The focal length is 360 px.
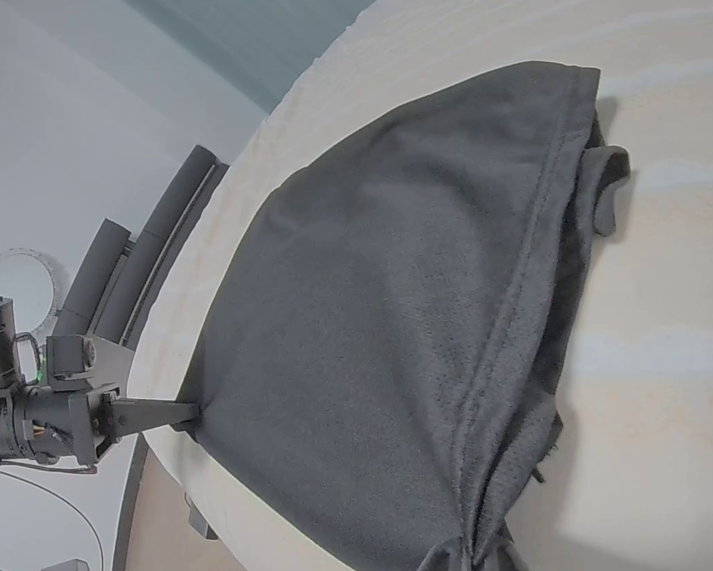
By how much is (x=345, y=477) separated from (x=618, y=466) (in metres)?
0.10

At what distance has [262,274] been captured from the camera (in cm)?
28.5

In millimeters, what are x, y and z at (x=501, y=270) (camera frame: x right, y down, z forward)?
(50, -6, 119)

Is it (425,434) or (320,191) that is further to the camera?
(320,191)

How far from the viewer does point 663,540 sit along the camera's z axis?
1.99 inches

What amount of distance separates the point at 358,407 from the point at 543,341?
0.266ft

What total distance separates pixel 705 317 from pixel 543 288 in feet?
0.17

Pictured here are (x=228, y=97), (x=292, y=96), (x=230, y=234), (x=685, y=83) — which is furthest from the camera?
(x=228, y=97)

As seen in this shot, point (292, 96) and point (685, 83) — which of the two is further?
point (292, 96)

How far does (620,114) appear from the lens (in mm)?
134

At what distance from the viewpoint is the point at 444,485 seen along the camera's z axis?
0.10 m

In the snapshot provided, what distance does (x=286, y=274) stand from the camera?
252 millimetres

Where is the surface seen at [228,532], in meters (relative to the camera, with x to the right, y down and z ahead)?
(-0.095, 0.155, 0.205)

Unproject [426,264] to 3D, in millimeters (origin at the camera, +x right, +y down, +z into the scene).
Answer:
(29, -9, 150)

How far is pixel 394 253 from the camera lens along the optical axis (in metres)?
0.17

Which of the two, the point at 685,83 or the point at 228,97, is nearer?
the point at 685,83

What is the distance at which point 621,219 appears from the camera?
108mm

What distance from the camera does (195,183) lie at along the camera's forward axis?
210.9 centimetres

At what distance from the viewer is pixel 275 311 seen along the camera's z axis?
0.24 meters

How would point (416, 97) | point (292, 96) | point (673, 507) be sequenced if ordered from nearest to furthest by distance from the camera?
point (673, 507), point (416, 97), point (292, 96)

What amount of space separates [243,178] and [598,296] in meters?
0.68

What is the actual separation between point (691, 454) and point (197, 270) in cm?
62.5

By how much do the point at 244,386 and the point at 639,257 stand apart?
0.23 meters
